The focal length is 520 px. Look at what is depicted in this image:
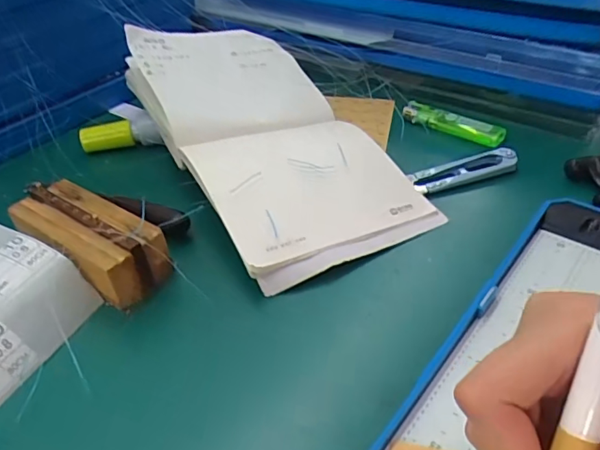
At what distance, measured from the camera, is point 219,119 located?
367 millimetres

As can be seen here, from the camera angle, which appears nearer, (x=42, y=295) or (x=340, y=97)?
(x=42, y=295)

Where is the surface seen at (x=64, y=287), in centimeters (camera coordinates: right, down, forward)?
(-12.0, 3.2, 26.5)

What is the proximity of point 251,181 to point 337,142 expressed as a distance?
0.271 feet

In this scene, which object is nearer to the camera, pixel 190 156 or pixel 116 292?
pixel 116 292

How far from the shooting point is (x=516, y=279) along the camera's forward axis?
10.72 inches

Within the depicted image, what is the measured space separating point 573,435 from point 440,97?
12.95 inches

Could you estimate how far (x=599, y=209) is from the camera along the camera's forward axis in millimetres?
306

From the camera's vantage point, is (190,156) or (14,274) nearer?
(14,274)

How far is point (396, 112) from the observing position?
0.405 m

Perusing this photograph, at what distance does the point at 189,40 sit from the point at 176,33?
12mm

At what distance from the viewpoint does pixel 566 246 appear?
29.2cm

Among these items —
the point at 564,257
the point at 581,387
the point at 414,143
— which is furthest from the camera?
the point at 414,143

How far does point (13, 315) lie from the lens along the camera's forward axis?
0.247 m

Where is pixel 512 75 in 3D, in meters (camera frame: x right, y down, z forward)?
(0.158, -0.111, 0.388)

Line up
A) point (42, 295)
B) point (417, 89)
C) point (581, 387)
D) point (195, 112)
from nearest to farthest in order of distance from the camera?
point (581, 387), point (42, 295), point (195, 112), point (417, 89)

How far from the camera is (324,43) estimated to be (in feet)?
1.529

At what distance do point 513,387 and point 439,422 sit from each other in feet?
0.219

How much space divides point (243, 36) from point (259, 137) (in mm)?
129

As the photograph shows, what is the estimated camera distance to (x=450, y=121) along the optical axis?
0.398m

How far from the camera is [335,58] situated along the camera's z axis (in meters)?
0.464

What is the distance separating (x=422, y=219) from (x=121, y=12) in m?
0.271

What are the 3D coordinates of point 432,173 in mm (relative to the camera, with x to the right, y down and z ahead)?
(89, -35, 352)
